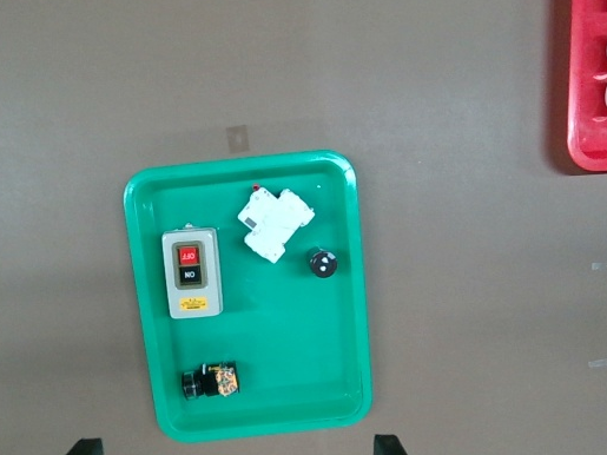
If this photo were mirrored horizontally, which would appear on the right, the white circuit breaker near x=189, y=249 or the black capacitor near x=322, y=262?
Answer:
the white circuit breaker
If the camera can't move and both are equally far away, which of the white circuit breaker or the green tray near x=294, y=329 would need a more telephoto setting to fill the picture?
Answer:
the white circuit breaker
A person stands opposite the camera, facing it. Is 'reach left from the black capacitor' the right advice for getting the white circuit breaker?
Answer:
no
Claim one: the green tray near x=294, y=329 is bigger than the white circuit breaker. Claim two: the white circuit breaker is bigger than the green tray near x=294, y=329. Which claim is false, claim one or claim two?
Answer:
claim two
